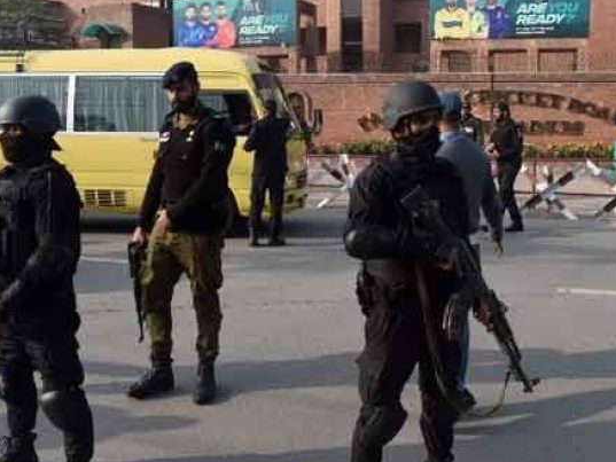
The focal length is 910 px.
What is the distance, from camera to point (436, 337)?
11.3ft

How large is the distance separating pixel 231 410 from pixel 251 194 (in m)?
6.14

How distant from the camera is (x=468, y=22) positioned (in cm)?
3535

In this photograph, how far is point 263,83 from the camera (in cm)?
1183

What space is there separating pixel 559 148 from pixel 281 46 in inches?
665

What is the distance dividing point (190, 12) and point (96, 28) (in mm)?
9275

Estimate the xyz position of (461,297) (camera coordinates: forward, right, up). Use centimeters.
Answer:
(339, 57, -25)

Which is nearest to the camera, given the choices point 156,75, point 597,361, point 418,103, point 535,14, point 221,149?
point 418,103

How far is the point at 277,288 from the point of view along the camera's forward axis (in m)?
8.42

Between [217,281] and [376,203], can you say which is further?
[217,281]

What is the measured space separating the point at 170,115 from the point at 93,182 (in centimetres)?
739

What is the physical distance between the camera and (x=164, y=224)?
5000mm

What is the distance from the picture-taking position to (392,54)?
51968 mm

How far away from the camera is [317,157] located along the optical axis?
21039 mm

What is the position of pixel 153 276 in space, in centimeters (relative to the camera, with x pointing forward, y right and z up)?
(511, -86, -25)

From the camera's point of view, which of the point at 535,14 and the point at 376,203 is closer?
the point at 376,203

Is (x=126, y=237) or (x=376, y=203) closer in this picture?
(x=376, y=203)

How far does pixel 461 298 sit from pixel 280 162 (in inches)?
301

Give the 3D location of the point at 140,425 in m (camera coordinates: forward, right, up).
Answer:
(4.81, -0.87, -1.02)

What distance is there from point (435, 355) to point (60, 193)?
5.25 ft

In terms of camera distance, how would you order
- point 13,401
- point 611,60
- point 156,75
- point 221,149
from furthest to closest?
point 611,60, point 156,75, point 221,149, point 13,401

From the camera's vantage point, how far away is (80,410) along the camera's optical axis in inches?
147

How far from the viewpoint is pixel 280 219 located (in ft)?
36.1
